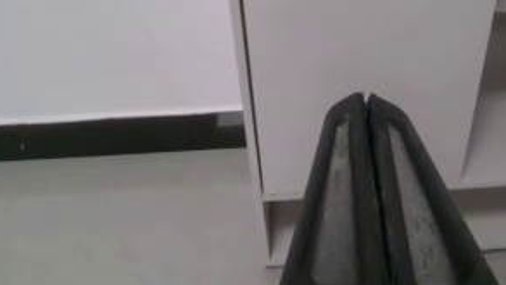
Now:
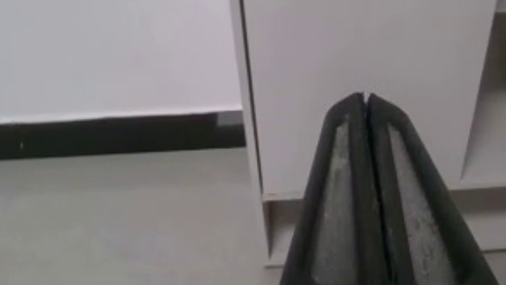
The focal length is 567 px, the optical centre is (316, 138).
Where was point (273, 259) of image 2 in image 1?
[274, 260]
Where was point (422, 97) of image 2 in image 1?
[422, 97]
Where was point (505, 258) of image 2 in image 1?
[504, 257]
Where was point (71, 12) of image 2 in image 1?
[71, 14]
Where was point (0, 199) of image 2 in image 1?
[1, 200]
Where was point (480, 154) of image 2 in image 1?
[481, 154]
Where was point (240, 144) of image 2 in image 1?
[241, 144]
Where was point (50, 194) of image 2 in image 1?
[51, 195]
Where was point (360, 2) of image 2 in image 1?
[359, 3]
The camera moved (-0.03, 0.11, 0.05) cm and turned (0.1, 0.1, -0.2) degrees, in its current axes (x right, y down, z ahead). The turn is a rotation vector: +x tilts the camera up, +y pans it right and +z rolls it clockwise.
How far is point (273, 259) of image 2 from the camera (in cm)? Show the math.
Same point in image 1: (274, 260)
Lens distortion: small
With the camera's turn undone = (274, 260) rotated by (-0.1, -0.1, 0.2) degrees = (273, 261)
Shift in y = 261 - 259 = 2 px, too small to triangulate
Depth ≈ 62.7 cm
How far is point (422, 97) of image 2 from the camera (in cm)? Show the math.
Same point in image 1: (422, 97)
Lens distortion: small
With the camera's turn undone = (422, 97) rotated by (-0.1, -0.1, 0.2) degrees = (421, 98)
Shift in x = 421 - 422 = -1 px, too small to triangulate
Depth ≈ 49.5 cm
